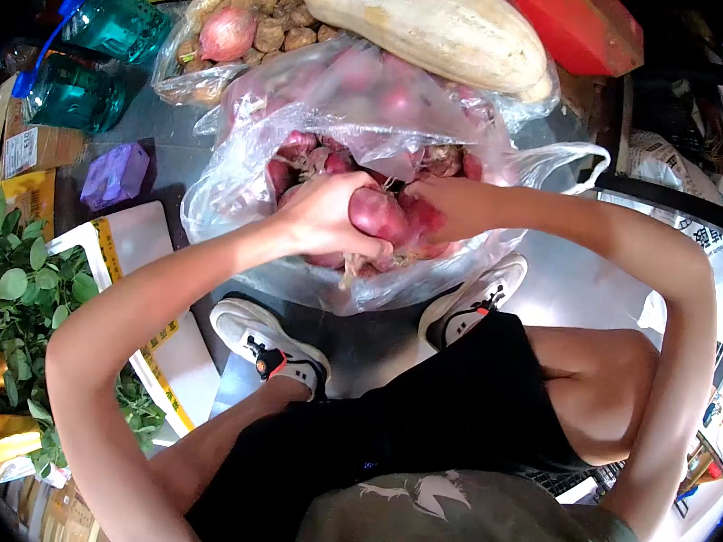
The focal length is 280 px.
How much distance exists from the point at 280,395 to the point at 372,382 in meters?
0.332

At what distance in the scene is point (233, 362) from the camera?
0.583m

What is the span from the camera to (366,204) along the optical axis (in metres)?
0.279

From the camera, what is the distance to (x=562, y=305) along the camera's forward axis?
662 mm

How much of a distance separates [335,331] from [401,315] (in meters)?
0.143

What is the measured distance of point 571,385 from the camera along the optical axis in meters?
0.197

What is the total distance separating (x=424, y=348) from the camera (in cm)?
61.7

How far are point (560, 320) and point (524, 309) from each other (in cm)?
15.5

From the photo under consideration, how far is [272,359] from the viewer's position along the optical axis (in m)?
0.452

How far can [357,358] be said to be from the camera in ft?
2.013

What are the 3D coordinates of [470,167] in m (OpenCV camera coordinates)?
(0.168, -0.163, 0.391)

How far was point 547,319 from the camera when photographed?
0.671 m

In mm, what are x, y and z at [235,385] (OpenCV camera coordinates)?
(-304, 272, 585)

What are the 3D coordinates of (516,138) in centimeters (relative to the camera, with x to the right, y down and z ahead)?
(32.4, -28.0, 47.3)

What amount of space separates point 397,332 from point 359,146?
0.428 m

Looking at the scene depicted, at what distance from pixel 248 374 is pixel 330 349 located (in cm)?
21.8

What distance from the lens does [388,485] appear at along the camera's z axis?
19.3 centimetres

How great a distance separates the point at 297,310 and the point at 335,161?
30.2cm
